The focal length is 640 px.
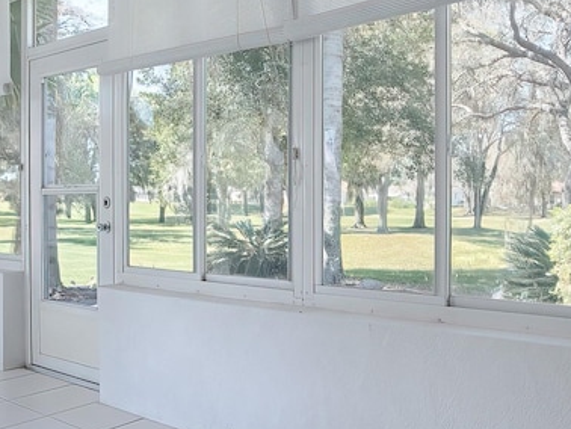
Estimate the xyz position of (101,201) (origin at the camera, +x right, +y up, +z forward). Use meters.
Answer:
(-1.11, 0.08, 3.76)

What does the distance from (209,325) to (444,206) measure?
1232 mm

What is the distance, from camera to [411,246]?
268cm

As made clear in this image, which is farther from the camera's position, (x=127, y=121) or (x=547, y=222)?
(x=127, y=121)

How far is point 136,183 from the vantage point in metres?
3.60

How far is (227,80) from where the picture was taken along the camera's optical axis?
10.6ft

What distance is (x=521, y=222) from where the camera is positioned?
244 cm

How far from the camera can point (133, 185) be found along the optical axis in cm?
361

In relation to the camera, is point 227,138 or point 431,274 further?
point 227,138

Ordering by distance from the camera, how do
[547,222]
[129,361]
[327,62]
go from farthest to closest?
[129,361], [327,62], [547,222]

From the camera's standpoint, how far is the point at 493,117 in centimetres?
249

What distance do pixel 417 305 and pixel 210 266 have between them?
116 cm

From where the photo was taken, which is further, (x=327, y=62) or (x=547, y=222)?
(x=327, y=62)

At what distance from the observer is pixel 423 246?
2.65 metres

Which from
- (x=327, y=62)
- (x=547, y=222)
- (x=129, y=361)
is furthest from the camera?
(x=129, y=361)

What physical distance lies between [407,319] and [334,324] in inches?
11.4

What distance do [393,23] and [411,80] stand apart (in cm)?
25

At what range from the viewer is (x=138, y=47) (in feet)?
11.1

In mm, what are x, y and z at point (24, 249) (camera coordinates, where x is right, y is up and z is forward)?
(-1832, -249, 4299)

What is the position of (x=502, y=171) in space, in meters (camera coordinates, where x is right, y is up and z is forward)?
(0.80, 0.16, 2.48)

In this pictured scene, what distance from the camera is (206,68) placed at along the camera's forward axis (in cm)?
332

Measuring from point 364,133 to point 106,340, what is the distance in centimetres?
187

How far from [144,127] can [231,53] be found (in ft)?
2.41
